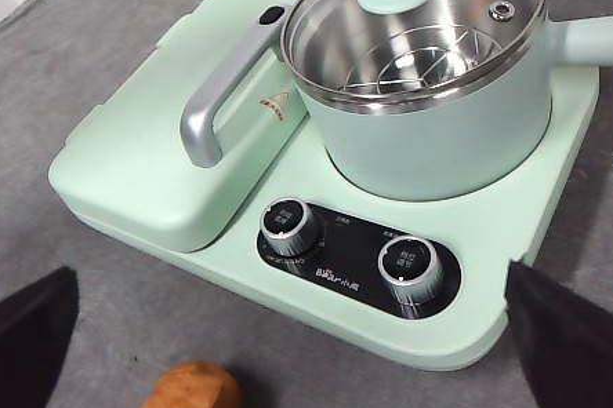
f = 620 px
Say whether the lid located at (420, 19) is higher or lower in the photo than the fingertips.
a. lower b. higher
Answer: b. higher
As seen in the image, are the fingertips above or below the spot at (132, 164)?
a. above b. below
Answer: b. below
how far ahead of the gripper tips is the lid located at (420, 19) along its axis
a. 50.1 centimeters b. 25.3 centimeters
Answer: b. 25.3 centimeters
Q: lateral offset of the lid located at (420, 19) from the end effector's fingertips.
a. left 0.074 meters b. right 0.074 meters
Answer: b. right 0.074 meters
